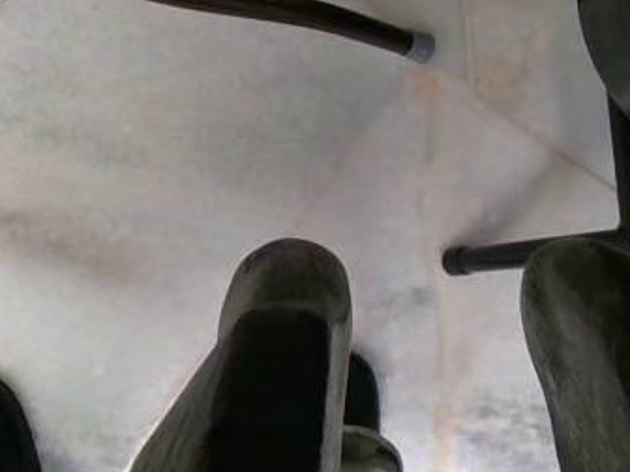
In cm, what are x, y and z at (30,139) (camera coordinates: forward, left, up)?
(65.6, 23.7, 8.1)

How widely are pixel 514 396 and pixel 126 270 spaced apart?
344mm

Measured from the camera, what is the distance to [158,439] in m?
0.070

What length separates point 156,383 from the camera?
64.5cm

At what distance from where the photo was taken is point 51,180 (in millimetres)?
654

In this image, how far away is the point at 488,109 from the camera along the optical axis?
64.1 cm

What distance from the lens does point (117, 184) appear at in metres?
0.651

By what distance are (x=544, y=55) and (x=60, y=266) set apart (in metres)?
0.447

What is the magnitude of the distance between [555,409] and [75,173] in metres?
0.613

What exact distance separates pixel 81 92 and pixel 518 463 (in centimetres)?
48.5

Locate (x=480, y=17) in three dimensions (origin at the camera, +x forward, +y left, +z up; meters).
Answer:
(0.642, -0.143, 0.188)

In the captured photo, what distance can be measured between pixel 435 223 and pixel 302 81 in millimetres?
166

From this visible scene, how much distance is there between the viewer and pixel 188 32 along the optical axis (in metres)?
0.653

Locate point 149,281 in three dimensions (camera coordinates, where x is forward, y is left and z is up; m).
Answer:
(0.648, 0.137, -0.038)

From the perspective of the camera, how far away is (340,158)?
0.647 meters

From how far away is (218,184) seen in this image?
649 millimetres

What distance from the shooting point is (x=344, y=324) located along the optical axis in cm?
8.6
